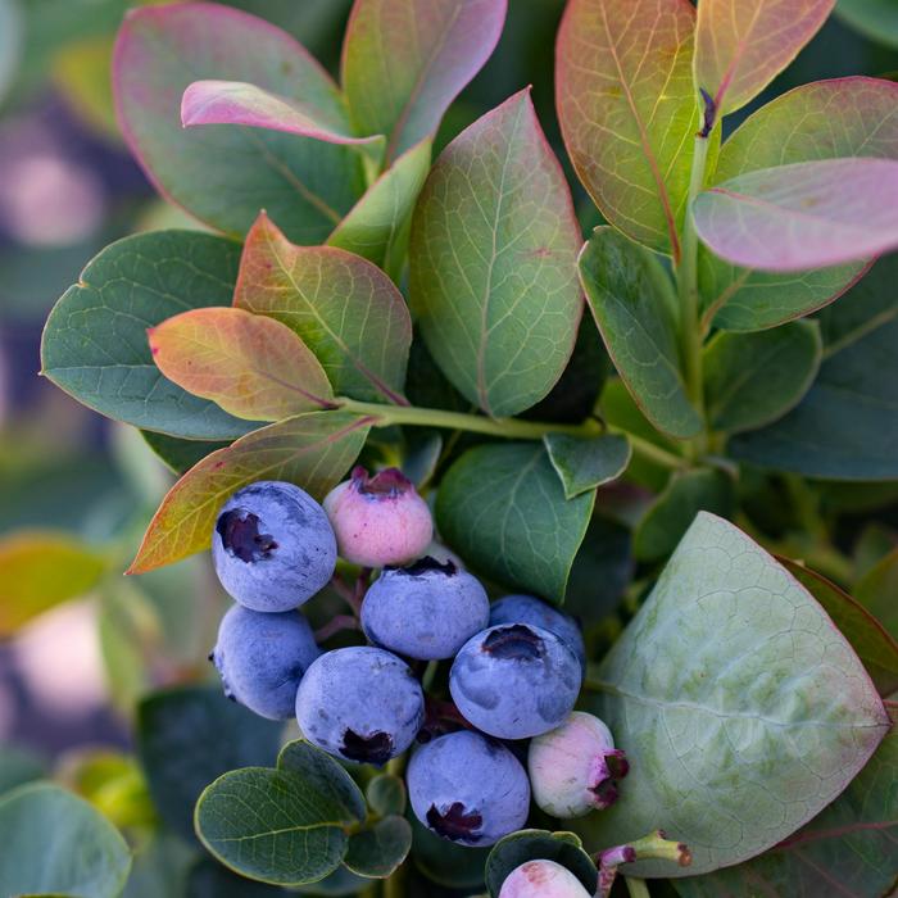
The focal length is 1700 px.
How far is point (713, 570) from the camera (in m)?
0.20
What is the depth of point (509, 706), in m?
0.20
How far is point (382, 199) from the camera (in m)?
0.20
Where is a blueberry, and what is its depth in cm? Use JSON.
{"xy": [272, 547], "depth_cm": 19.7}
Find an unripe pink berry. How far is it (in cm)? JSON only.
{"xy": [379, 518], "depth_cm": 20.4}
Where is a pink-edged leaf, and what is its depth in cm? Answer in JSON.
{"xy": [246, 463], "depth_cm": 20.5}
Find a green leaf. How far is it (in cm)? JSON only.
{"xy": [729, 706], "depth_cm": 19.9}
